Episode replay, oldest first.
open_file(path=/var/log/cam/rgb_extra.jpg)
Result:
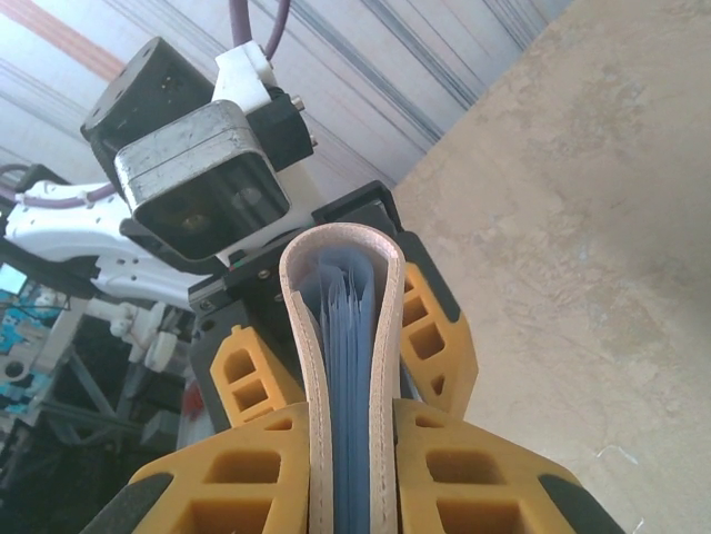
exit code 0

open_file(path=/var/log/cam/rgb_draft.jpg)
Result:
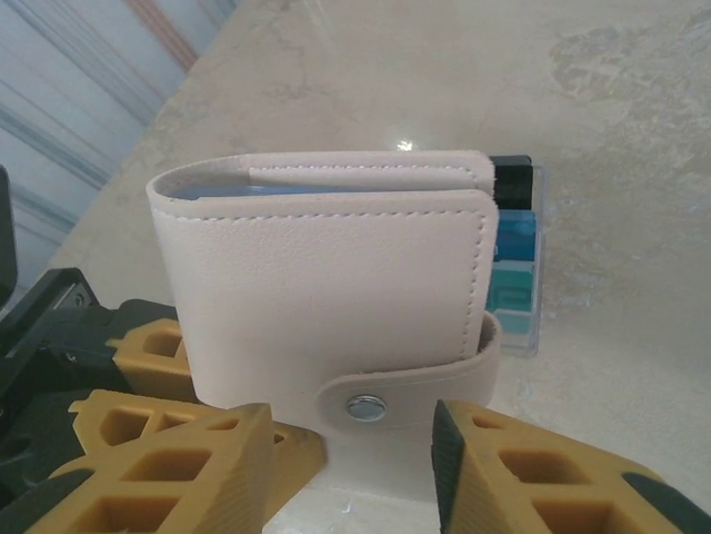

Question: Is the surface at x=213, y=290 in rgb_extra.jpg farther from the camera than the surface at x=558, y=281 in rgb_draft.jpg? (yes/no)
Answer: no

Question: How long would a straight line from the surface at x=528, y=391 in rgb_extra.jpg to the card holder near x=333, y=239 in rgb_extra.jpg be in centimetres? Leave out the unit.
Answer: 33.6

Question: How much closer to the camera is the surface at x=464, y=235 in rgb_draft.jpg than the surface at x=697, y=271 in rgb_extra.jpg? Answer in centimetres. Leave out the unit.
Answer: 23.3

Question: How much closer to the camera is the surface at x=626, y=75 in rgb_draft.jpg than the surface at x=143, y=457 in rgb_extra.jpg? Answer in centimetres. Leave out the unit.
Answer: 246.2

